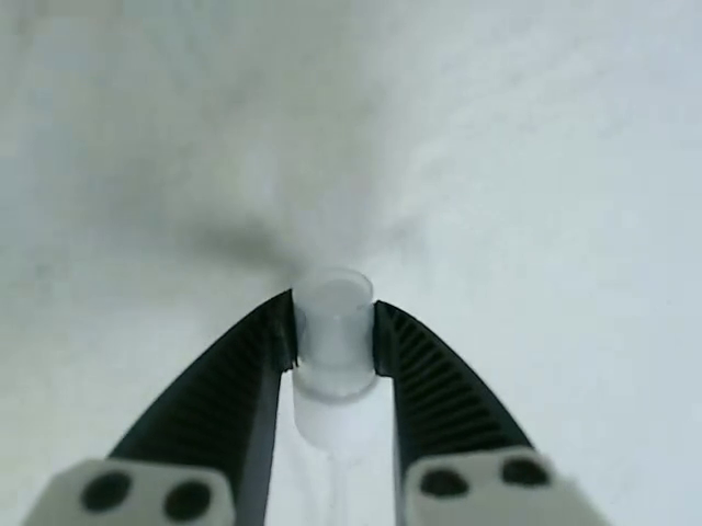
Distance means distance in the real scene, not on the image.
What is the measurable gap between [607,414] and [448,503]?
19.1cm

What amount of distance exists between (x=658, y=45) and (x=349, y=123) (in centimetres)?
10.4

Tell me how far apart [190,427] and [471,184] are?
105 millimetres

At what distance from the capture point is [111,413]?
141mm

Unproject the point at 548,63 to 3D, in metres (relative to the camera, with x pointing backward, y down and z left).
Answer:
(-0.143, -0.056, -0.058)

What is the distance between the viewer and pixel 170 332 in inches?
5.42

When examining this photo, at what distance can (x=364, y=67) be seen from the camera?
0.410ft

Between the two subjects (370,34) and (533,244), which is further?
(533,244)

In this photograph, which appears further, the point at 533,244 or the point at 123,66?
the point at 533,244

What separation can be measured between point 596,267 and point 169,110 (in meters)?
0.16

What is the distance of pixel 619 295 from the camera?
19.8cm

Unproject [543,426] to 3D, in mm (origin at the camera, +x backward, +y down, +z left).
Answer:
(-216, 73, -86)

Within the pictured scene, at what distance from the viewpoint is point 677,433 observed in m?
0.26

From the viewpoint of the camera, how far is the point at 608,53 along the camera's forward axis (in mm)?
149

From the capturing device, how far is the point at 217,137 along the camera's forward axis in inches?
4.77

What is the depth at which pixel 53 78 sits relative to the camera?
0.10 metres

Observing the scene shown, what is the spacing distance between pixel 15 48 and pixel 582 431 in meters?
0.25

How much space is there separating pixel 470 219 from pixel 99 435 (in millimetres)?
127

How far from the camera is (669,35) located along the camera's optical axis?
154 millimetres

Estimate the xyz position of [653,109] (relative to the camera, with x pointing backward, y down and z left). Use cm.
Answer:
(-16.4, -4.9, -10.1)

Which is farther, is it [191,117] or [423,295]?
[423,295]
